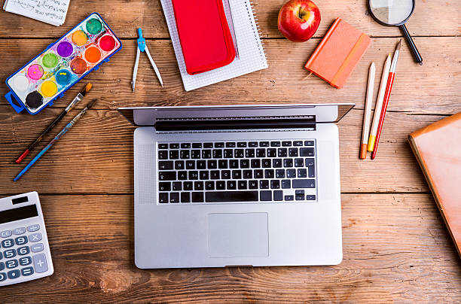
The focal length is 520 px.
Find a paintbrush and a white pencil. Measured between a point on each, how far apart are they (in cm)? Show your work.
Paintbrush: at (56, 138), depth ~ 93.4 cm
White pencil: at (367, 112), depth ~ 93.4 cm
Gap in the image plane ~ 55.8 cm
Depth gap = 93.4 - 93.4 = 0.0 cm
Distance = sqrt(gap in the image plane**2 + depth gap**2) = sqrt(55.8**2 + 0.0**2) = 55.8 cm
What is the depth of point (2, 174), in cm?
93.9
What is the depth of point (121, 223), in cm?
93.6
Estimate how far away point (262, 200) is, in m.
0.906
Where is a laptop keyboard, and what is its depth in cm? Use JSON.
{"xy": [237, 171], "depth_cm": 90.8}
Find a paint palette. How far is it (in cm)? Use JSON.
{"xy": [62, 65], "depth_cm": 92.6}
